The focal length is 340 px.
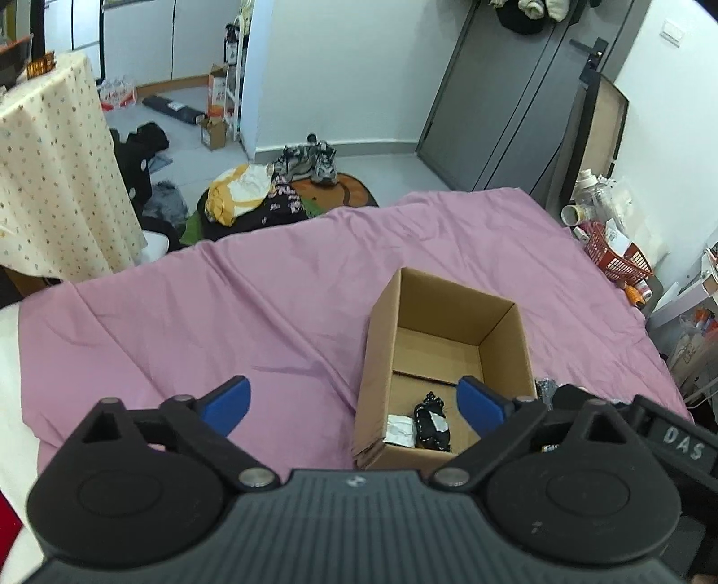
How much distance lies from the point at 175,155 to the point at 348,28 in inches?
35.62

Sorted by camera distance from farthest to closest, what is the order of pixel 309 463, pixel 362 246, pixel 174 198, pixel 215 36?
pixel 215 36
pixel 174 198
pixel 362 246
pixel 309 463

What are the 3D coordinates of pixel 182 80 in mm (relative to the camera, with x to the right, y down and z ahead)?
(-1138, -1454, 1641)

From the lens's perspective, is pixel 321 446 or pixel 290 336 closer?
pixel 321 446

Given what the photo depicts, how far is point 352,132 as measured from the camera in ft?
4.610

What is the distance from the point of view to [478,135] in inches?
51.59

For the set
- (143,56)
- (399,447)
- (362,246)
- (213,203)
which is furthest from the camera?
(143,56)

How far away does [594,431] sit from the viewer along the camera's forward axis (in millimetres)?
73

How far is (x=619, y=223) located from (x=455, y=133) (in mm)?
970

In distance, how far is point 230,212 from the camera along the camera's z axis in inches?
35.38

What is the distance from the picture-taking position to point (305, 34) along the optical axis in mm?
921

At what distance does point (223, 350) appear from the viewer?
341mm

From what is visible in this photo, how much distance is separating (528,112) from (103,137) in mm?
1389

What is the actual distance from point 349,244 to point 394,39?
3.844 feet

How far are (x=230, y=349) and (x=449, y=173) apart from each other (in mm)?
1502

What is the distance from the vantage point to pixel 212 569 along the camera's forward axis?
3.4cm

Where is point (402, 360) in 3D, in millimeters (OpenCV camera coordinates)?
(55, 69, 372)

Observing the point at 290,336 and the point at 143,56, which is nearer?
the point at 290,336

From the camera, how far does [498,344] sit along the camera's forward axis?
1.199ft

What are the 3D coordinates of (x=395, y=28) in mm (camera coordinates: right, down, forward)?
(168, -1100, 1017)

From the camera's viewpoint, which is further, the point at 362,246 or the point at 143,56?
the point at 143,56

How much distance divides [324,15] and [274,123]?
0.490 meters

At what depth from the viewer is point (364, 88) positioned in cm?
123.1
